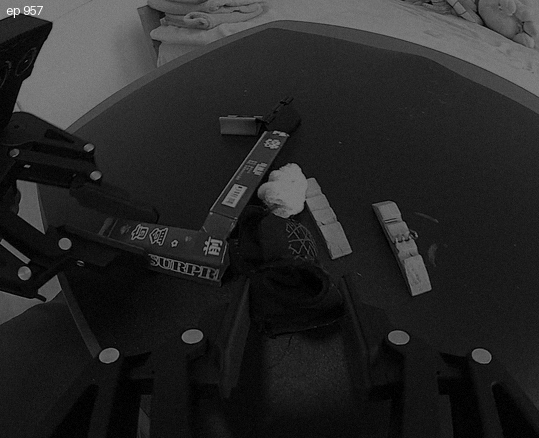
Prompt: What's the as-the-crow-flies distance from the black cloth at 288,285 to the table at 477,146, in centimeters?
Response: 19.9 cm.

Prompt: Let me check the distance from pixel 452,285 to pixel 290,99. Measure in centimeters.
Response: 17.6 cm.

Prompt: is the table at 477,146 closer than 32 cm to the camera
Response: Yes.

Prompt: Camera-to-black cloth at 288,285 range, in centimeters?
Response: 10.9 cm.

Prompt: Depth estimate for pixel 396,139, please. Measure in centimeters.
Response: 19.6 cm.

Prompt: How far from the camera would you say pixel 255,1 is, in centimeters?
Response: 68.3 cm.

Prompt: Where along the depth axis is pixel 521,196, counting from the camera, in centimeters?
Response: 14.6 cm.

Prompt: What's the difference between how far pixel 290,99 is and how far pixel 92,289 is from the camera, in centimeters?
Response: 6.3 cm.

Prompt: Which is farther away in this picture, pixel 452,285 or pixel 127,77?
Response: Pixel 127,77.

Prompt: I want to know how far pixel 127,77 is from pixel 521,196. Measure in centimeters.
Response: 161.7 cm.

